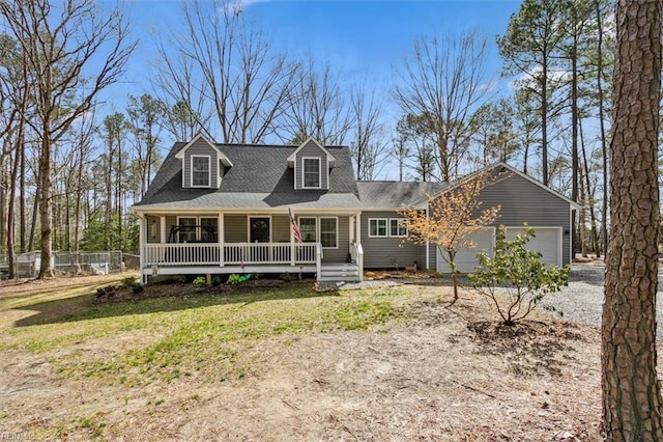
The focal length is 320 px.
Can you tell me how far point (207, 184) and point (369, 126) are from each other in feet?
53.7

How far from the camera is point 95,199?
3009 cm

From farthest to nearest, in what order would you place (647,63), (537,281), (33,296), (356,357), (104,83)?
1. (104,83)
2. (33,296)
3. (537,281)
4. (356,357)
5. (647,63)

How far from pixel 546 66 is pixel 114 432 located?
25.7 metres

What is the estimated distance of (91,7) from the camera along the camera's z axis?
48.8ft

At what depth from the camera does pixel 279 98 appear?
2362cm

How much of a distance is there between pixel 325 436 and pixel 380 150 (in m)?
26.3

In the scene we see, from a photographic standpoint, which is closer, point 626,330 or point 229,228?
point 626,330

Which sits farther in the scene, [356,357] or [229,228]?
[229,228]

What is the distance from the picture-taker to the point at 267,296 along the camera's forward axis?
10.0 metres

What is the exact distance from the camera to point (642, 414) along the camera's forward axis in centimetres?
232

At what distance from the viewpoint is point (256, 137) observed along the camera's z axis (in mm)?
23953

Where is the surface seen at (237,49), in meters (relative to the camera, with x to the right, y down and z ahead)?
(-6.56, -11.99, 22.28)

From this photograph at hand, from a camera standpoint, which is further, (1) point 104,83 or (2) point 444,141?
(2) point 444,141

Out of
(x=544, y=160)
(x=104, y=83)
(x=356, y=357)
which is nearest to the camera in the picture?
(x=356, y=357)

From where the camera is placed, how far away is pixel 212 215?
13453 mm

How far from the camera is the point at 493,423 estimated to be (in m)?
3.05

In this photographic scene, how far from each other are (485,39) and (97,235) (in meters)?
30.5

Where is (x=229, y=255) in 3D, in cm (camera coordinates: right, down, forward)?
(-384, 130, 1198)

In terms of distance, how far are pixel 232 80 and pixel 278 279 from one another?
55.4 feet

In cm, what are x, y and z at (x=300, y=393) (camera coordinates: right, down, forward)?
(-37, 209, 385)

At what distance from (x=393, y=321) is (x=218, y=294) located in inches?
250

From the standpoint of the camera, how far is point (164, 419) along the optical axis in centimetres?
341
